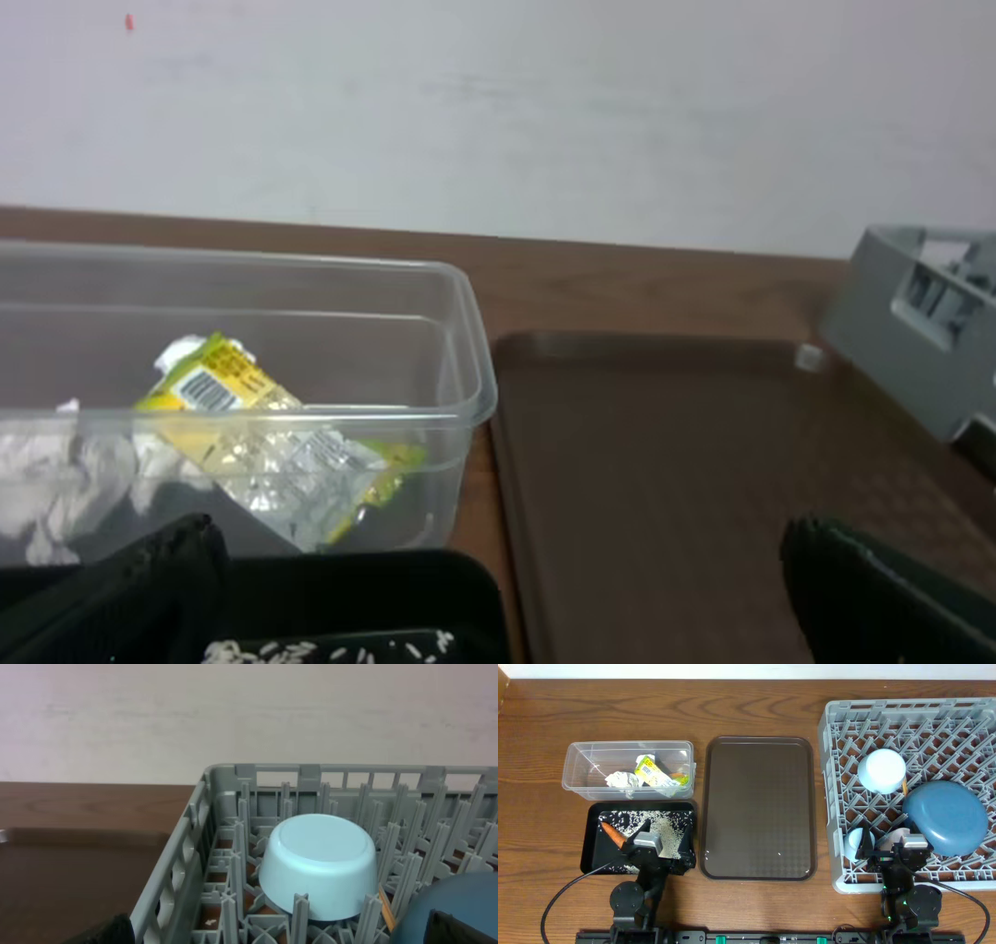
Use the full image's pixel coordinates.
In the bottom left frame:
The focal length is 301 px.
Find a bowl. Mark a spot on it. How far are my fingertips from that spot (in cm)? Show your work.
Where the fingertips would meet: pixel (272, 938), depth: about 9.5 cm
Bowl: pixel (319, 866), depth: about 24.3 cm
Ahead = object depth - fingertip depth = 24.3 - 9.5 = 14.8 cm
Right of the fingertips: about 3.9 cm
Down from the fingertips: about -0.3 cm
Total distance = sqrt(ahead^2 + right^2 + down^2) = sqrt(14.8^2 + 3.9^2 + (-0.3)^2) = 15.3 cm
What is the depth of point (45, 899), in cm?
33.2
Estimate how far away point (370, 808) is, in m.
0.456
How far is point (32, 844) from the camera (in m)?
0.423
